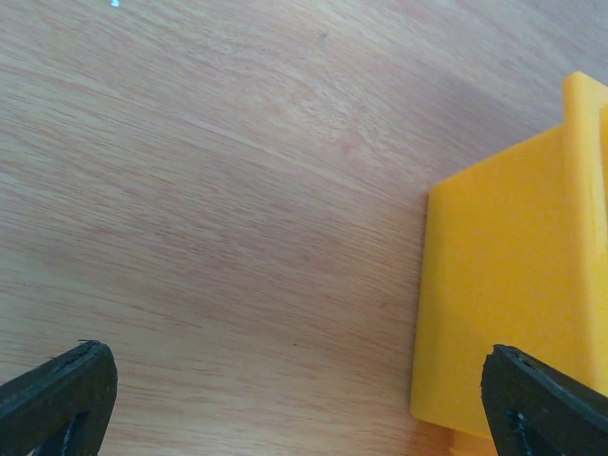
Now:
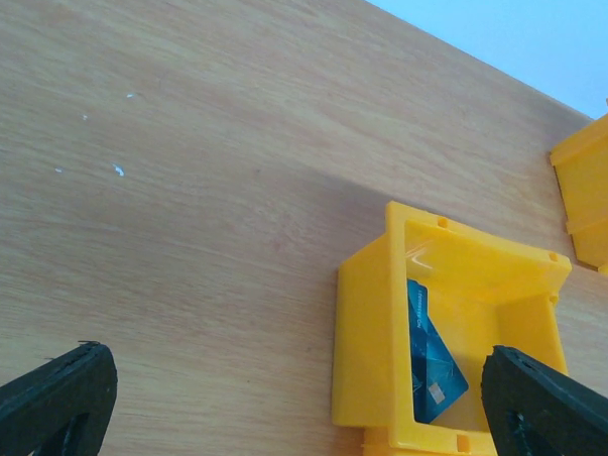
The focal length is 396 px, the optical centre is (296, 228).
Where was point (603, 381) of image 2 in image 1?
out of view
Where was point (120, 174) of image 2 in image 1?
[113, 3]
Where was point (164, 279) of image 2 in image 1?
[175, 176]
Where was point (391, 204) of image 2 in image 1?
[577, 76]
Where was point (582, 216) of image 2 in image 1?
out of view
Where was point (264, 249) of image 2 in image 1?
[327, 150]
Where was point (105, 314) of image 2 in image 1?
[75, 219]
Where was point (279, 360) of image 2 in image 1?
[341, 316]
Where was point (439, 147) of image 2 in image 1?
[562, 46]
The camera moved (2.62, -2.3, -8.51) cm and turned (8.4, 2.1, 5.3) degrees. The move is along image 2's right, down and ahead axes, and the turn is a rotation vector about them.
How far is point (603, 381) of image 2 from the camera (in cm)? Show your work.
Same point in image 1: out of view, so can't triangulate
Depth ≈ 33.3 cm
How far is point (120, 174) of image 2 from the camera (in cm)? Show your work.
Same point in image 1: (113, 3)
Lens distortion: small
With the camera's turn undone = (113, 3) rotated by (-8.4, -2.1, -5.3) degrees = (91, 88)
Shift in y = 88 - 174 = -86 px
Pixels from centre = 88 - 228 = -140 px
Depth = (focal length × move down - pixels from centre × move ahead) / shift = (396 × (-2.3) - (-140) × (-8.51)) / (-86) = (-910.8 - 1191.4) / (-86) = -2102.2 / (-86) = 24.4 cm
